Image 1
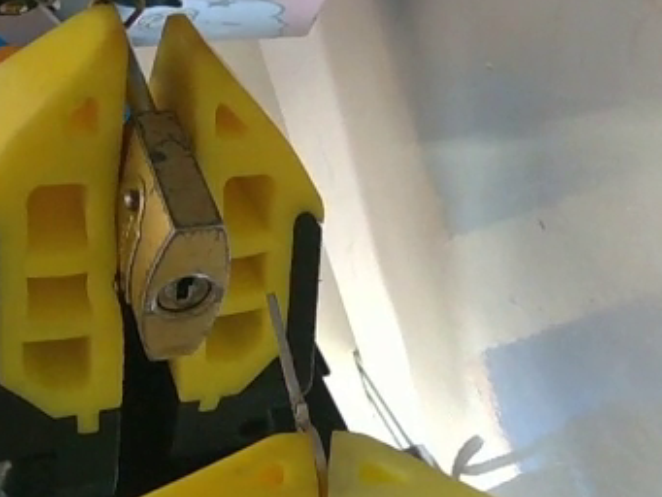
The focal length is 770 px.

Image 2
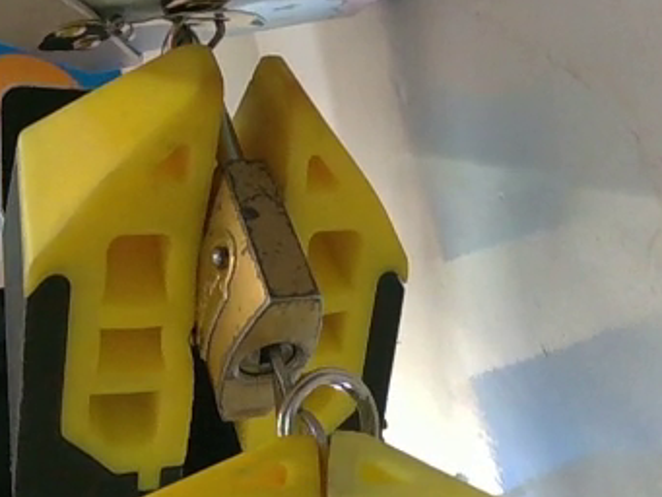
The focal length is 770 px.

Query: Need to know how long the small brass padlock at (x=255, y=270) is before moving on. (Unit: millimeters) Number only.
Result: 36
